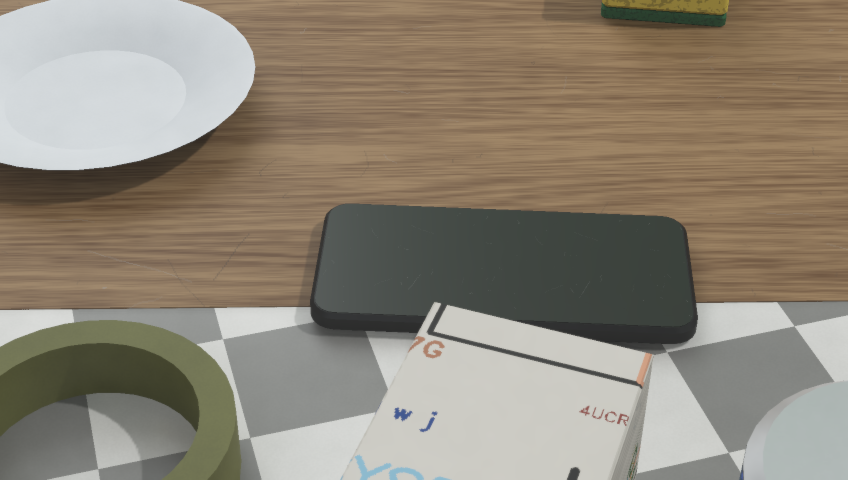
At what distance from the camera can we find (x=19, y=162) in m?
0.600

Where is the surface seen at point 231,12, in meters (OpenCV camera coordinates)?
(-0.095, -0.112, 0.727)

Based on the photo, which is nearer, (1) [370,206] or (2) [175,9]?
(1) [370,206]

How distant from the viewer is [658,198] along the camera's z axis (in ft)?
2.006

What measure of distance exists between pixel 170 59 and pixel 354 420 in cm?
24.4

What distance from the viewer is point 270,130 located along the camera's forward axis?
25.50 inches

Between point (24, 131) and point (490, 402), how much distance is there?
1.069 feet

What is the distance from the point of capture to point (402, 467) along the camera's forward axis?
0.372 meters

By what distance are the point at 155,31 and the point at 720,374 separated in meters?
0.319

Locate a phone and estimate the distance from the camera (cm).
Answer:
[506,270], 56.2 cm

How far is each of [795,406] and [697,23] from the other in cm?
38.5

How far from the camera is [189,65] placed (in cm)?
67.5

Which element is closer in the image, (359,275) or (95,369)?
(95,369)

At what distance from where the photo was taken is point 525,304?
54.7 cm

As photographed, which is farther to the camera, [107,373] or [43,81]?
[43,81]

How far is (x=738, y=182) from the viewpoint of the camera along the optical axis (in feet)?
2.035

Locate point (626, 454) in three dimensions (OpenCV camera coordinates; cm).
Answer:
(5.4, 5.7, 39.5)

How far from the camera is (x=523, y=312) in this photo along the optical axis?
1.782ft
